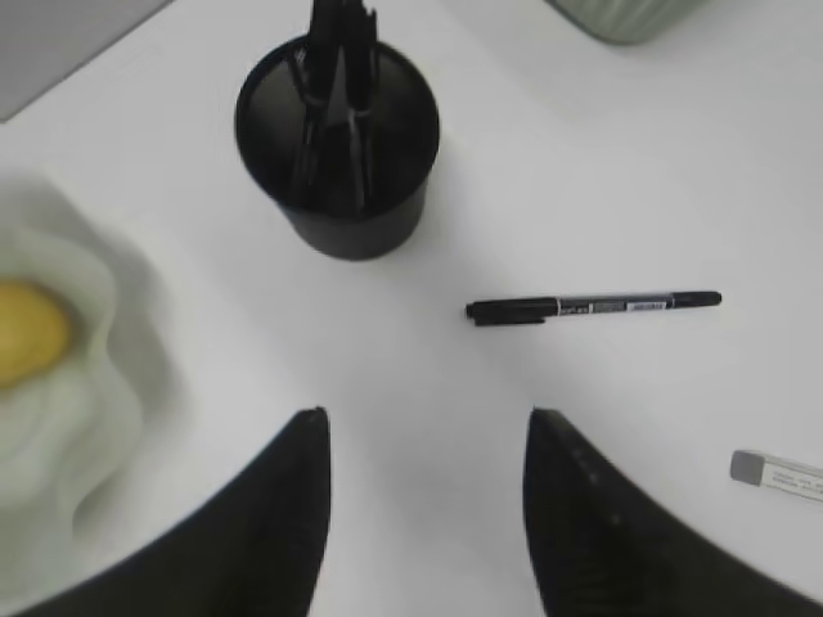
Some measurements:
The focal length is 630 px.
Suppose you drive the end effector forward by 500 mm. Would you still come up short of the black pen located at [530, 311]?
=> Nope.
Relative to the gripper, how far over to the left or right is the black pen located at [530, 311] (mm)?
=> 60 mm to the right.
